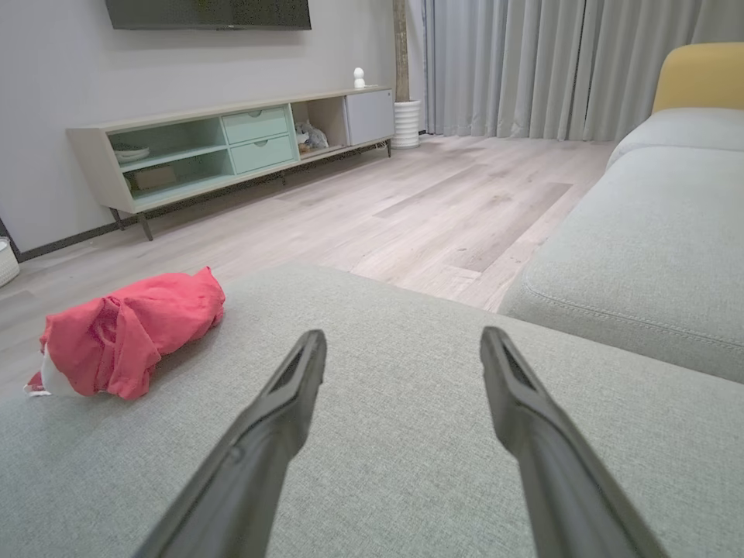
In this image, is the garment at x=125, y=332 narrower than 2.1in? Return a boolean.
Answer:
False
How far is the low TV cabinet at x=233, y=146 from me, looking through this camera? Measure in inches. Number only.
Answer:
78.5
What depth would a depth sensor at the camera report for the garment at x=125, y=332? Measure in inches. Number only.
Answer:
13.3
